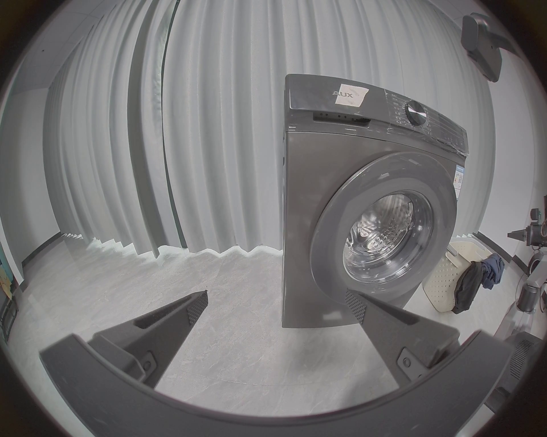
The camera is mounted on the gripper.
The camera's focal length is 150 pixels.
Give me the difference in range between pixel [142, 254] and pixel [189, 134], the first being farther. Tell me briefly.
Something like 26.9 centimeters.
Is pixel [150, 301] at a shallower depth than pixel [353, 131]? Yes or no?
no
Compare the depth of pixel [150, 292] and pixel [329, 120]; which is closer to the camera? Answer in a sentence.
The closer one is pixel [329, 120].
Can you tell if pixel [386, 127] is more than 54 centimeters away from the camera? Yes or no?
no
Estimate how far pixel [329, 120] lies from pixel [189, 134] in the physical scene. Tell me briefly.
Best guess: 82.5 centimeters.
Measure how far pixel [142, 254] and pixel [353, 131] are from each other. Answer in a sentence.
The distance is about 157.0 centimeters.
